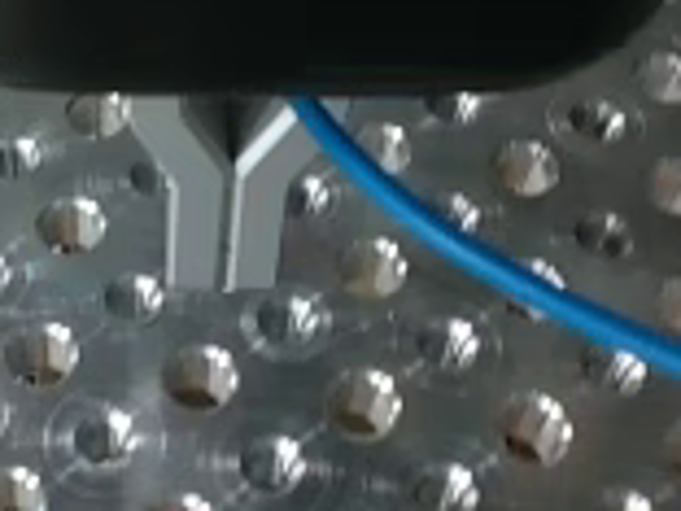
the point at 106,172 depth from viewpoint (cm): 18.1
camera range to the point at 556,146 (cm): 19.4
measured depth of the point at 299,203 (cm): 18.3
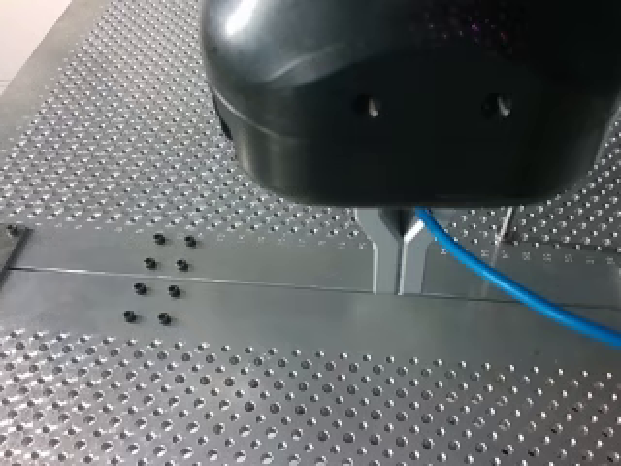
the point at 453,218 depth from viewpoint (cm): 59.6
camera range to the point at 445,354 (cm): 49.0
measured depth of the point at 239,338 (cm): 50.9
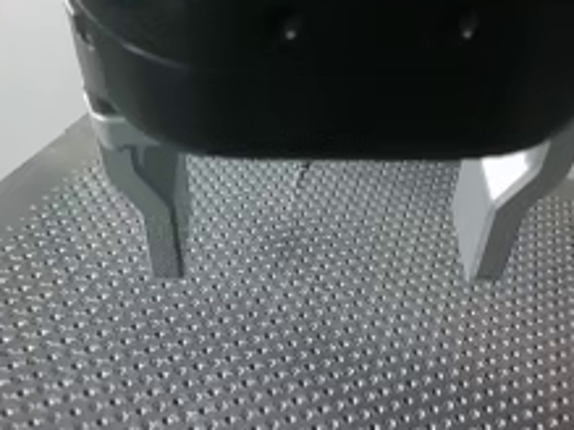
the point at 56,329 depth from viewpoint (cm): 61.0
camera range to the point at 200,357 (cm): 61.3
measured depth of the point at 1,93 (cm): 175.6
